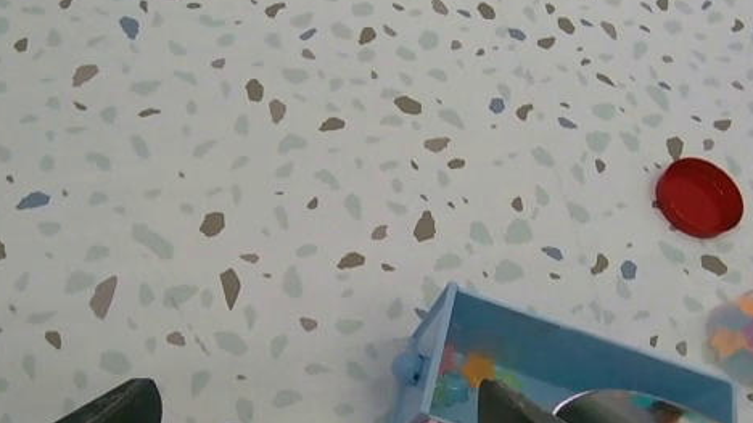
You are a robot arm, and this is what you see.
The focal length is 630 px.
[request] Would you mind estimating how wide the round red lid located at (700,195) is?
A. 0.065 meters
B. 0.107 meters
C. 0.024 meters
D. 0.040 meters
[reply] A
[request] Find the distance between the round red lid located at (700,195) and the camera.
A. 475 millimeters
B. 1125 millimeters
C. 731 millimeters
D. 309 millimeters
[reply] A
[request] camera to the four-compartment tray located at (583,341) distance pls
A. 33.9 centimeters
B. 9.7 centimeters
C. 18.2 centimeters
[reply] A
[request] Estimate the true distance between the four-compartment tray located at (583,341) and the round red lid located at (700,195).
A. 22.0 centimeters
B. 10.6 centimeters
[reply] A
